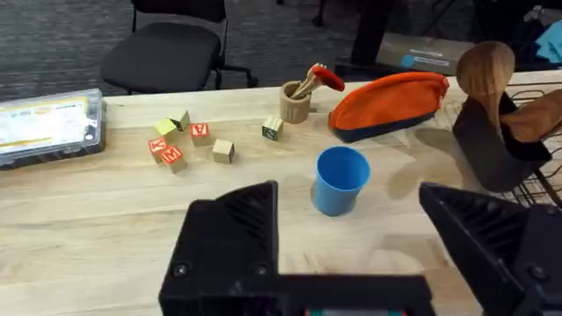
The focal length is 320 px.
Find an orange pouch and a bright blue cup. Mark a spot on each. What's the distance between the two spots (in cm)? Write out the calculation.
Orange pouch: at (389, 104), depth ≈ 58.4 cm
Bright blue cup: at (339, 179), depth ≈ 52.2 cm
Offset across the image ≈ 16.9 cm
Depth offset = 58.4 - 52.2 = 6.2 cm
Distance = sqrt(offset across the image^2 + depth offset^2) = sqrt(16.9^2 + 6.2^2) = 18.0 cm
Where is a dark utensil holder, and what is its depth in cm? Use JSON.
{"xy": [496, 144], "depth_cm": 47.7}
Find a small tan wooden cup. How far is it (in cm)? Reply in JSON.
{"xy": [295, 102], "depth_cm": 58.3}
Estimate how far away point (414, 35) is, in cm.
225.5
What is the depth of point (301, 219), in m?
0.516
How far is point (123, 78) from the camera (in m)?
1.281
